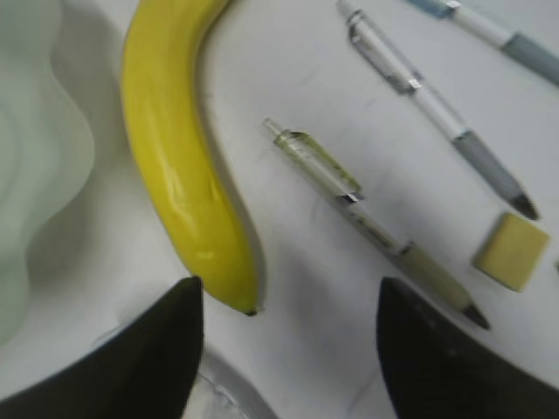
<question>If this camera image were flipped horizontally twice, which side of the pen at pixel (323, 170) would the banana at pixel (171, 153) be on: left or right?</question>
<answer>left</answer>
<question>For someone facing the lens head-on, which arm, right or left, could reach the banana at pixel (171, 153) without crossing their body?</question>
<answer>right</answer>
